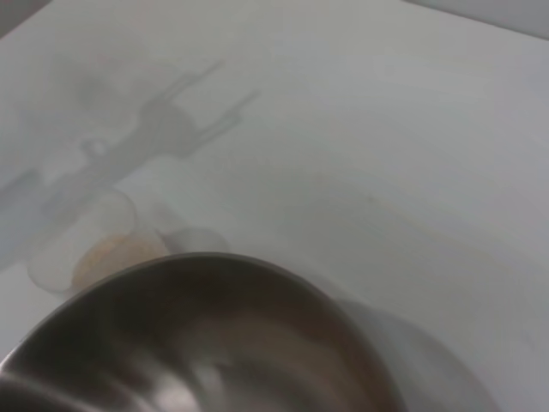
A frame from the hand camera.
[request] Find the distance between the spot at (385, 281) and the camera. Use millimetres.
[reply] 330 mm, roughly.
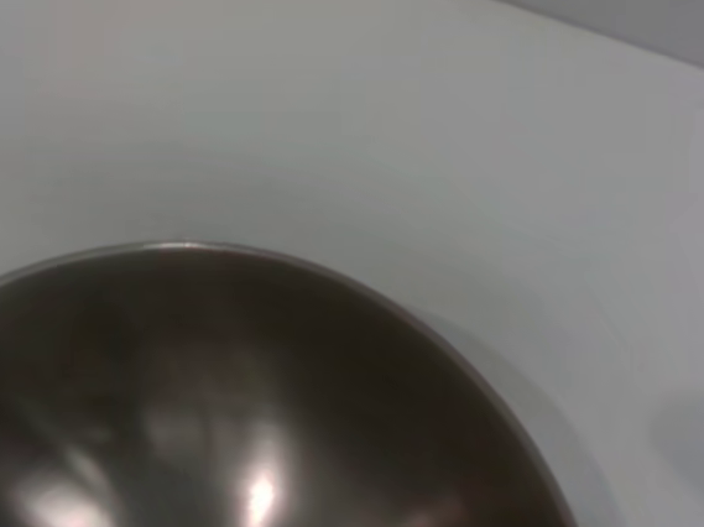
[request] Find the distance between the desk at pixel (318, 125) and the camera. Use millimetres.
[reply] 321 mm, roughly.
